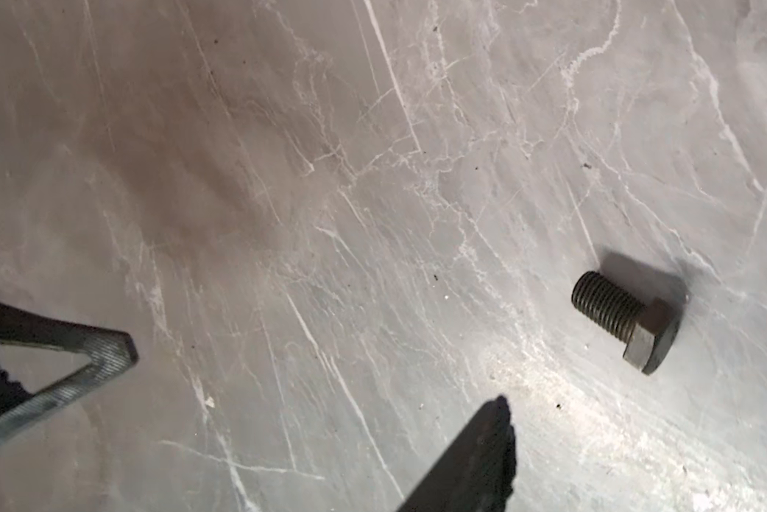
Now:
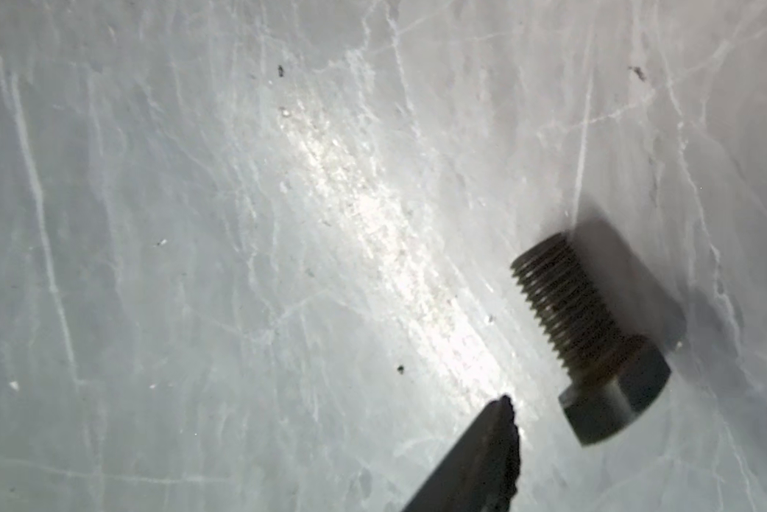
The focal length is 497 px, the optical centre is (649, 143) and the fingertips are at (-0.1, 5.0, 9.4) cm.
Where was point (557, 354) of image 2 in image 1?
[610, 332]
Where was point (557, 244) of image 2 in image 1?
[588, 275]
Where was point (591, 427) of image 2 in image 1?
[639, 357]
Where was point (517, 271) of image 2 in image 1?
[573, 301]
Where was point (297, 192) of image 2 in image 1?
[468, 336]
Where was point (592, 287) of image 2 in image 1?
[616, 287]
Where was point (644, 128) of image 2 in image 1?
[604, 191]
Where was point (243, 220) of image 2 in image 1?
[451, 368]
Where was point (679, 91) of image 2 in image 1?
[609, 161]
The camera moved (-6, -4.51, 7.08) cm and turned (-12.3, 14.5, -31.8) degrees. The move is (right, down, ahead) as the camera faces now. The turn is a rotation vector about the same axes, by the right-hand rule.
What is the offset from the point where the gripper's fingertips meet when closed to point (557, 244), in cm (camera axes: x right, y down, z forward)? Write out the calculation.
Match in image 1: (588, 275)
Lens distortion: small
Corrected for the turn = (588, 275) rotated by (12.3, -14.5, 31.8) degrees = (427, 86)
Shift in y = 86 − 244 = -158 px
Pixels from centre = 86 − 143 = -57 px
Depth = (focal length × move down − pixels from centre × move ahead) / shift = (497 × (-4.51) − (-57) × 7.08) / (-158) = (-2241.47 − (-403.56)) / (-158) = -1837.91 / (-158) = 11.6 cm
Right of the camera ≈ -2.1 cm
Down from the camera ≈ 2.2 cm
Offset = (right, down, depth) − fingertips = (-2.1, 2.2, 11.6) − (-0.1, 5.0, 9.4) = (-2.0, -2.8, 2.2) cm
Is that point where the fingertips would close? no
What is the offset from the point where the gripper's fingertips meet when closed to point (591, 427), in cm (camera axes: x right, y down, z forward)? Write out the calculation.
Match in image 1: (639, 357)
Lens distortion: small
Corrected for the turn = (639, 357) rotated by (12.3, -14.5, 31.8) degrees = (435, 182)
Shift in y = 182 − 427 = -245 px
Pixels from centre = 182 − 143 = 39 px
Depth = (focal length × move down − pixels from centre × move ahead) / shift = (497 × (-4.51) − 39 × 7.08) / (-245) = (-2241.47 − 276.12) / (-245) = -2517.59 / (-245) = 10.3 cm
Right of the camera ≈ -1.2 cm
Down from the camera ≈ 5.5 cm
Offset = (right, down, depth) − fingertips = (-1.2, 5.5, 10.3) − (-0.1, 5.0, 9.4) = (-1.1, 0.5, 0.9) cm
Is that point where the fingertips would close? maybe
